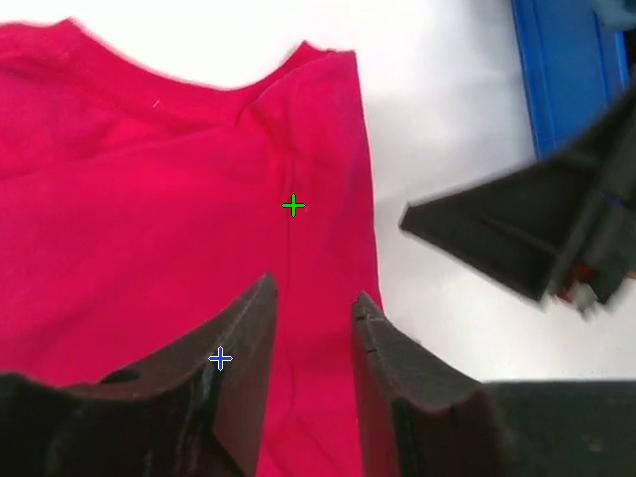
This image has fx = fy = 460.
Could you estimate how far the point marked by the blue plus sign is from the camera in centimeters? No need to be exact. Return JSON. {"value_cm": 9}
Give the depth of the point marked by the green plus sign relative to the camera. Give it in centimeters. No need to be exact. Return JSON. {"value_cm": 27}
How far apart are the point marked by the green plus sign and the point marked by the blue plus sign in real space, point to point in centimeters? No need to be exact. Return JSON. {"value_cm": 19}
